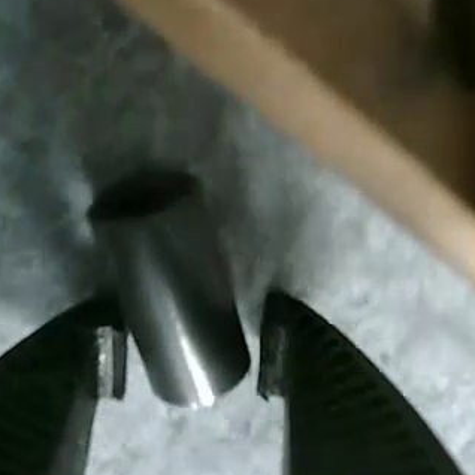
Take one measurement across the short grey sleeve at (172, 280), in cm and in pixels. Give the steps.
Real size ≈ 4.2 cm
Opposite edges: (133, 170), (215, 401)
Size in pixels = sqrt((215 - 133)^2 + (401 - 170)^2) = 245 px
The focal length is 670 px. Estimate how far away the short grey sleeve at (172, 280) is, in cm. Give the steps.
Depth = focal length * real size / size in pixels = 670 * 4.2 / 245 = 11.5 cm
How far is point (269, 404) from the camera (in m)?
0.137
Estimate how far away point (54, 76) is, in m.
0.114
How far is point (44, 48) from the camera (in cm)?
11.2
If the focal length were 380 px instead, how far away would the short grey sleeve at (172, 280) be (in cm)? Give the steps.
Depth = focal length * real size / size in pixels = 380 * 4.2 / 245 = 6.5 cm
